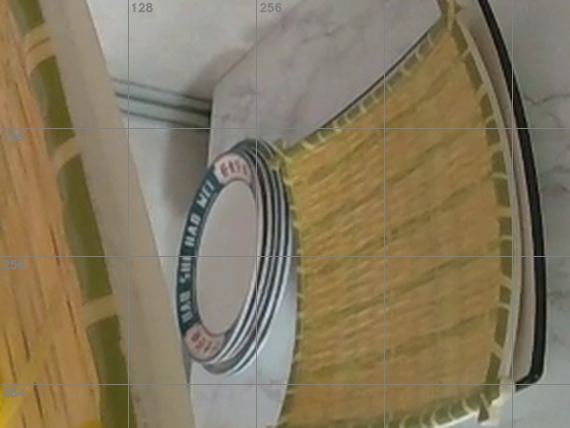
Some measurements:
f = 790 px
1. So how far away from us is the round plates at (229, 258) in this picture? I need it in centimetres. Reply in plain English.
Maybe 68.1cm.
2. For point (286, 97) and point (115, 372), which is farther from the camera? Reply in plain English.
Looks like point (286, 97).
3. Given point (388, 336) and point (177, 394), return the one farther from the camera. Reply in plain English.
point (388, 336)
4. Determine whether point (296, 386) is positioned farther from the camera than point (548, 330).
Yes.
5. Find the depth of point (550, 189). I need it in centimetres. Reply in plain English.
It's roughly 39.9cm from the lens.
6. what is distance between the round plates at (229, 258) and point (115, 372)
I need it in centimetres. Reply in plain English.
About 61.1cm apart.
